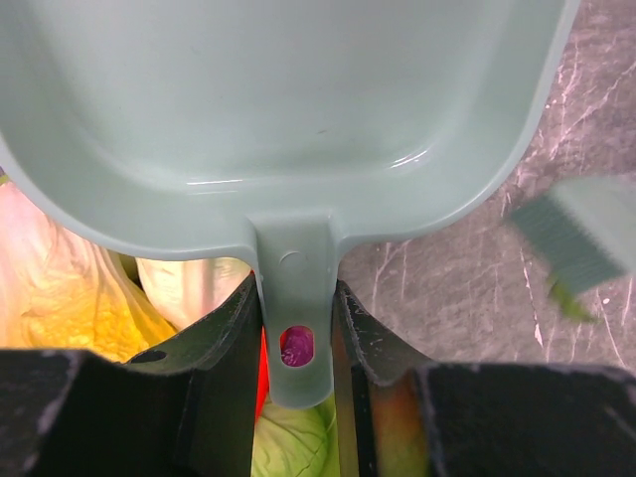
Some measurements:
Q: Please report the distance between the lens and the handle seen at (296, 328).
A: 137mm
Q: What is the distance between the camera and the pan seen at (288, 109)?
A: 126mm
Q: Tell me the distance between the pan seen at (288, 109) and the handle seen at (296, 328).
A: 74mm
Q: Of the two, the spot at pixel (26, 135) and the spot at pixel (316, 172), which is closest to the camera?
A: The spot at pixel (26, 135)
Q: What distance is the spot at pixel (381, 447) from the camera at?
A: 56mm
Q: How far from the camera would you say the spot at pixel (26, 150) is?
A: 100mm
